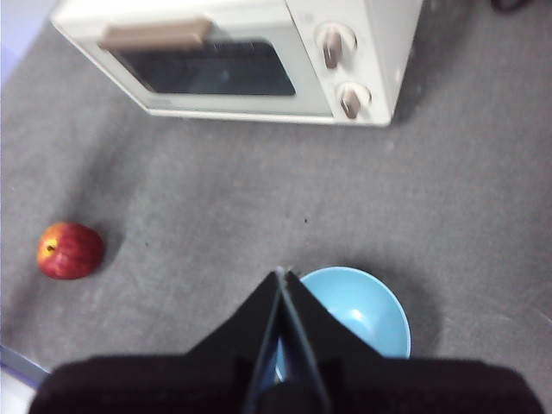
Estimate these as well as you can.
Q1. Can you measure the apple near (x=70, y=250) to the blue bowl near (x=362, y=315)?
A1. 360mm

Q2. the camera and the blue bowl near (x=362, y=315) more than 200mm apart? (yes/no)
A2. yes

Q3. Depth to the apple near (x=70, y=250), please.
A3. 484mm

